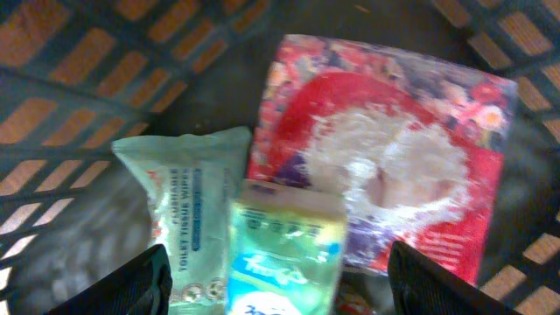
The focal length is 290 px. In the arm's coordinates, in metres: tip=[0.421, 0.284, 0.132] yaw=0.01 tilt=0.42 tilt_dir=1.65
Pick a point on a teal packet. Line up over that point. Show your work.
Teal packet: at (289, 220)
Where the gripper would land: (280, 236)
Gap right in the image ≈ 0.004 m
Gap up in the image ≈ 0.007 m
Image right, in the arm's axes = (cos(yaw), sin(yaw)) = (cos(0.01), sin(0.01)) = (1.000, 0.010)
Image up, in the arm's axes = (-sin(yaw), cos(yaw)) = (-0.010, 1.000)
Move = gap right × image right + gap up × image up = 0.004 × (1.000, 0.010) + 0.007 × (-0.010, 1.000) = (0.004, 0.007) m
New position = tip + move = (0.421, 0.284) + (0.004, 0.007) = (0.425, 0.291) m
Length of the move = √(0.004² + 0.007²) = 0.008 m
Lined up to begin with (within 0.02 m)? 0.008 < 0.02, so yes
